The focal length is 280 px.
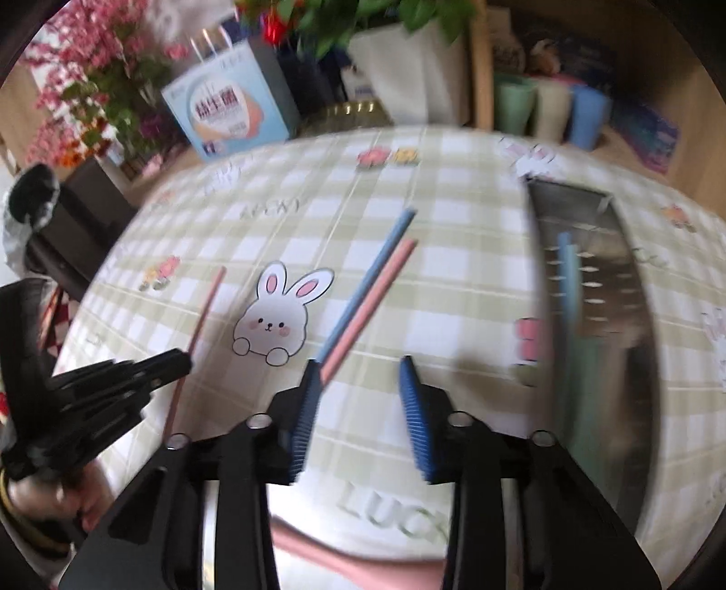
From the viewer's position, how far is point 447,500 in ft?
0.416

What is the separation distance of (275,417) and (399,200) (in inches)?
9.35

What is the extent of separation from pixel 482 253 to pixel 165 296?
0.340 m

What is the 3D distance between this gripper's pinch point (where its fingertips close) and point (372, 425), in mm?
53

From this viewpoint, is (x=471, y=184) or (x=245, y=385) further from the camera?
(x=471, y=184)

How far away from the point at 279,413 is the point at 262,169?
0.397 metres

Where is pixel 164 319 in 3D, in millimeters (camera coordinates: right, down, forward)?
(-217, 20, 258)

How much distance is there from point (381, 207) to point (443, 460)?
240 mm

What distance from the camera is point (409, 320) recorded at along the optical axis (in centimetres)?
19.5

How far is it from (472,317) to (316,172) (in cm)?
26.5

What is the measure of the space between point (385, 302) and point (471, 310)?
2.47 inches

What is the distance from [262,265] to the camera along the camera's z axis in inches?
10.23

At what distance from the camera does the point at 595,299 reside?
16.4 cm

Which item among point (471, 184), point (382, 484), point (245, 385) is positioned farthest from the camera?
point (471, 184)

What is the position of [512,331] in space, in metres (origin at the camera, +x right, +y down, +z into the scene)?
(0.106, 0.021, 0.172)

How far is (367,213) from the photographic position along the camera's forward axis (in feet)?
0.866

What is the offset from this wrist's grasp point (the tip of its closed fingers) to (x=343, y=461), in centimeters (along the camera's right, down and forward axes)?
(-1.0, 6.3, 2.4)

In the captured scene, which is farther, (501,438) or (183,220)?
(183,220)

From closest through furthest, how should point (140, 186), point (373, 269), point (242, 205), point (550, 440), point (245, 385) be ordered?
point (550, 440) → point (245, 385) → point (373, 269) → point (242, 205) → point (140, 186)

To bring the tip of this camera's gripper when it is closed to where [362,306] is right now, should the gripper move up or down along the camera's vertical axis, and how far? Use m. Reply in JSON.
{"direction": "up", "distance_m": 0.033}

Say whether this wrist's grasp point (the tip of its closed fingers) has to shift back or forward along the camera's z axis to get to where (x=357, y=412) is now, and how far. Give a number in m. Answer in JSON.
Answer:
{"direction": "forward", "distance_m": 0.040}

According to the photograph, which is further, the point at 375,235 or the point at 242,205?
the point at 242,205

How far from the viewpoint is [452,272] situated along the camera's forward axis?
0.207 metres

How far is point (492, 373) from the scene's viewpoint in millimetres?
161

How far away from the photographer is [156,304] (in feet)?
0.909

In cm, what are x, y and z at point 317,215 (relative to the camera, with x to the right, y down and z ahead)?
(-4.2, -8.9, 28.0)

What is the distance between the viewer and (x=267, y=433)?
0.073 m
